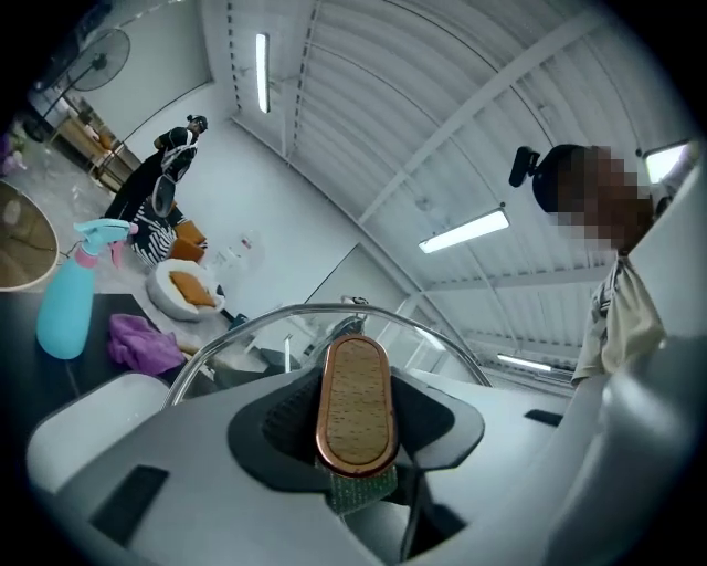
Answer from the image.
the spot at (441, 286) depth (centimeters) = 296.0
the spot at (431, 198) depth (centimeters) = 182.5
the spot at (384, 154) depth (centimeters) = 172.3
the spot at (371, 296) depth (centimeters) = 321.4
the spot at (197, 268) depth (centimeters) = 171.3
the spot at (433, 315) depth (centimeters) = 355.0
